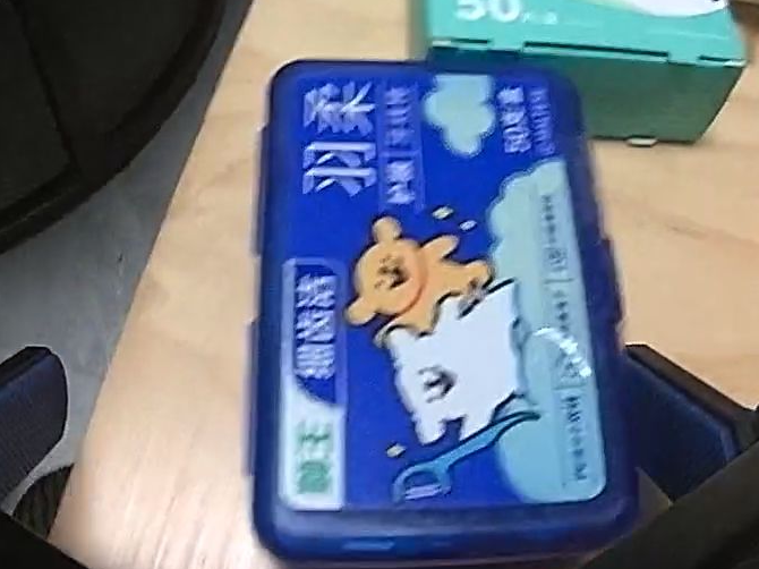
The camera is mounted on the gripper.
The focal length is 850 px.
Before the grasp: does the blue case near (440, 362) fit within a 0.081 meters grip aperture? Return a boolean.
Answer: True
